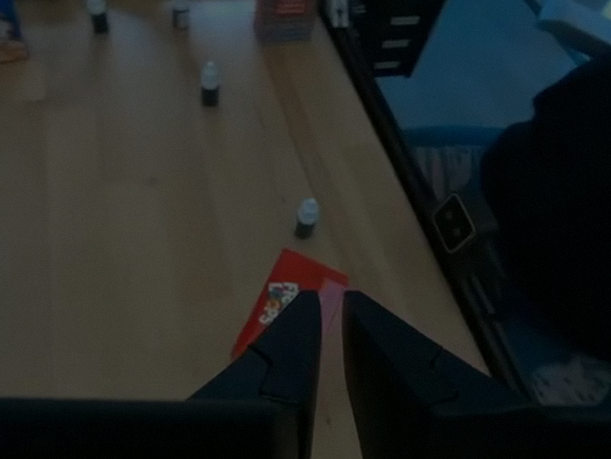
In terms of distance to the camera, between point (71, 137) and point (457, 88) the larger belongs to point (457, 88).
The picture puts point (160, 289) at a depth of 14.4 in.
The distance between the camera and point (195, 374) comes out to 13.3 in.
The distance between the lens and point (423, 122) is 66.4 in.
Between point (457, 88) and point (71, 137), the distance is 66.7 in.
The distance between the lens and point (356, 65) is 21.6 in.
